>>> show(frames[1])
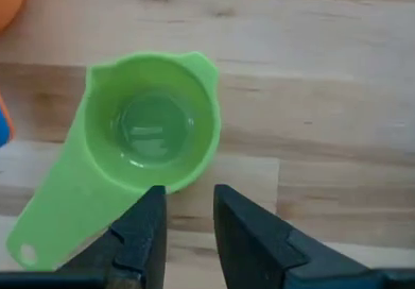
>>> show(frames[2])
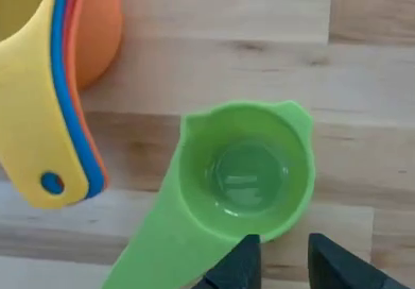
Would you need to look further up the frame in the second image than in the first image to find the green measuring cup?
no

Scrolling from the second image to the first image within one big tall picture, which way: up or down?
down

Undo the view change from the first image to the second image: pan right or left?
right

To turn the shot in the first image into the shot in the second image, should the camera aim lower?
no

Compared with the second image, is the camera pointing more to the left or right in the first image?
right

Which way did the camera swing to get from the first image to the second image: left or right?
left

